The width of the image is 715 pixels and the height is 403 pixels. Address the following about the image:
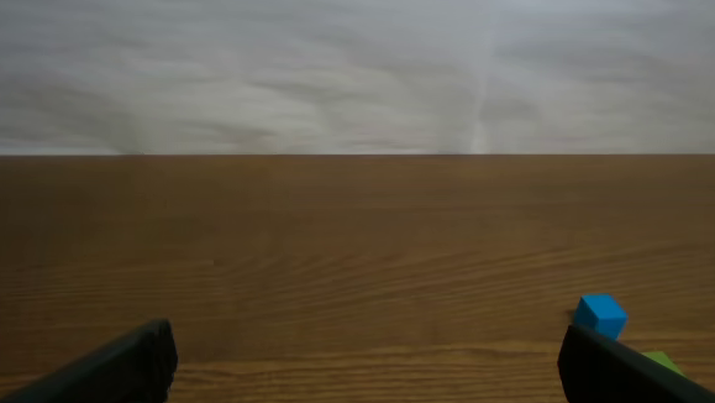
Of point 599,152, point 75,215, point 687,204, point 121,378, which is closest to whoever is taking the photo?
point 121,378

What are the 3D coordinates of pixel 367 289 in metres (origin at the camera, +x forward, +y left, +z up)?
(0.374, -0.009, -0.082)

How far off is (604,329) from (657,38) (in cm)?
52.3

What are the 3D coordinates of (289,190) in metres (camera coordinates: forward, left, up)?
(0.538, 0.091, 0.014)

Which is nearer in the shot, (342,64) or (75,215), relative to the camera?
(75,215)

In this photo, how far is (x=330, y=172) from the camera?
589 millimetres

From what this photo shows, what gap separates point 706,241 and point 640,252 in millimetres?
100

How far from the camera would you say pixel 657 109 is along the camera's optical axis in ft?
2.187

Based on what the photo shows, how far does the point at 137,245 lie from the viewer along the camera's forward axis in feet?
1.376

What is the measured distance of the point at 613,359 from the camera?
0.075 metres

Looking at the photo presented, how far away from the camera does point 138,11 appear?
52.1cm

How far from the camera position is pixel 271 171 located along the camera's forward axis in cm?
58.6

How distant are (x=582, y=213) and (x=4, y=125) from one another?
0.808 meters

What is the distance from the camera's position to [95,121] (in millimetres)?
586

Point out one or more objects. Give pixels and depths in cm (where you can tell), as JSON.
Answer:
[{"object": "blue cube", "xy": [600, 315], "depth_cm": 31.9}, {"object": "green cube", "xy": [664, 362]}]

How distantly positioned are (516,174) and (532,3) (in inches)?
9.70

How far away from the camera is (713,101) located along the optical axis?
669 mm

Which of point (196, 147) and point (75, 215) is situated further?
point (196, 147)
